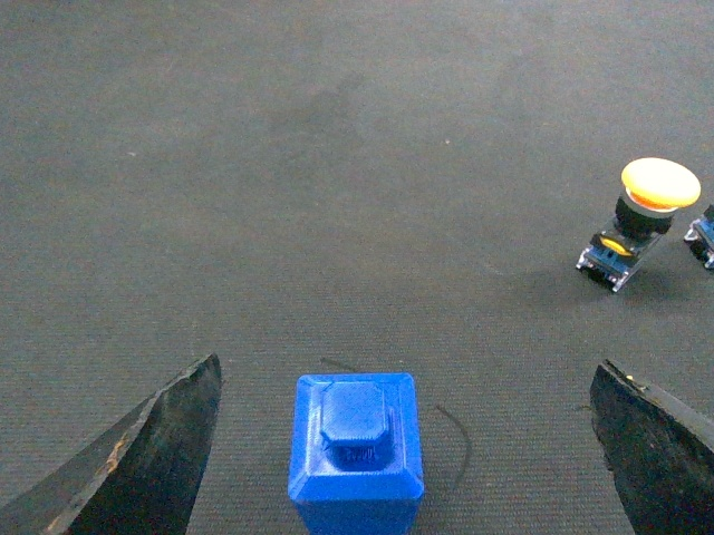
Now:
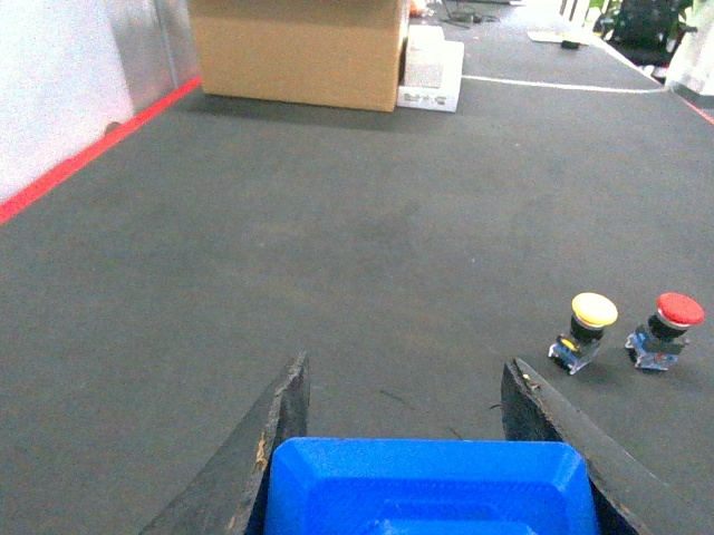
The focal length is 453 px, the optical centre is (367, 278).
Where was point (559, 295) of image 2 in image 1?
[577, 177]
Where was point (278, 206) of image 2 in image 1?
[160, 98]
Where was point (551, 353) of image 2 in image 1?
[581, 263]
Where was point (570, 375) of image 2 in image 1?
[613, 292]
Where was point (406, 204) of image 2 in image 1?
[346, 77]
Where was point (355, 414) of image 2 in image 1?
[281, 406]
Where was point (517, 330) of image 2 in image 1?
[524, 234]
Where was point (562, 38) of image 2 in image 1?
out of view
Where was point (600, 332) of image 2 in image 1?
[669, 220]
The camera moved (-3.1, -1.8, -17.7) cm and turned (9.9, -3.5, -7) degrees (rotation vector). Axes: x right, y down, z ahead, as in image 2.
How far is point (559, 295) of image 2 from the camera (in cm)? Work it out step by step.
Same point in image 1: (577, 177)
Lens distortion: small
Without the rotation = (577, 177) rotated by (-9.9, 3.5, 7) degrees = (614, 283)
Disparity in x = 614 − 559 = 55 px
Pixels from centre = 614 − 367 = 247 px
Depth = (focal length × move right − pixels from centre × move ahead) ÷ disparity = (453 × (-3.1) − 247 × (-17.7)) ÷ 55 = (-1404.3 − (-4371.9)) ÷ 55 = 2967.6 ÷ 55 = 54.0 cm
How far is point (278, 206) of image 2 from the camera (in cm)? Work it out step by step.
Same point in image 1: (160, 98)
Lens distortion: small
Without the rotation = (160, 98) rotated by (-9.9, 3.5, 7) degrees = (220, 167)
Disparity in x = 220 − 278 = -58 px
Pixels from centre = 220 − 367 = -147 px
Depth = (focal length × move right − pixels from centre × move ahead) ÷ disparity = (453 × (-3.1) − (-147) × (-17.7)) ÷ (-58) = (-1404.3 − 2601.9) ÷ (-58) = -4006.2 ÷ (-58) = 69.1 cm
